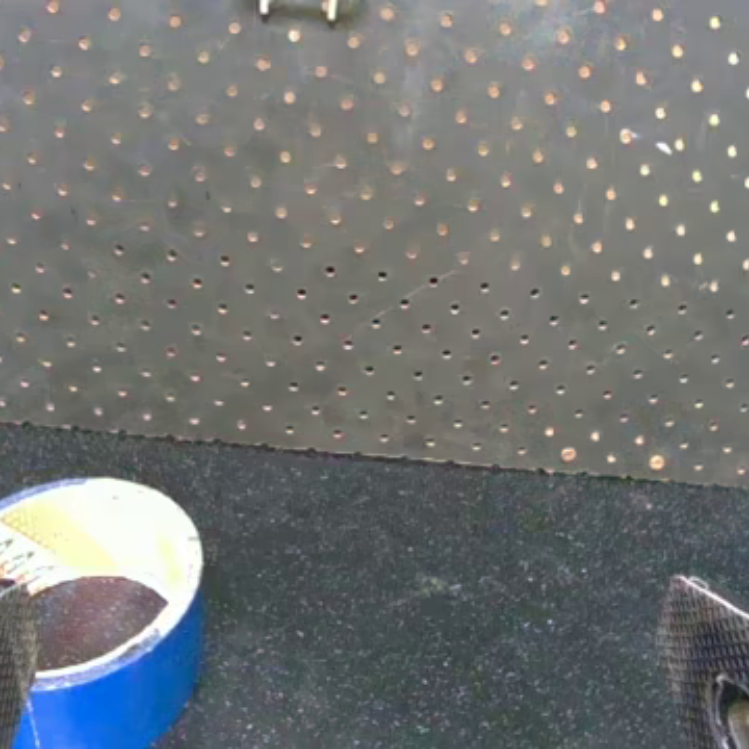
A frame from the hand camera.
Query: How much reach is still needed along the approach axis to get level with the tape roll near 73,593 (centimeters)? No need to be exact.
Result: about 13 cm
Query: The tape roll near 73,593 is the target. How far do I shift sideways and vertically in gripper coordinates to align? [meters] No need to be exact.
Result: 0.12 m to the left / 0.14 m down
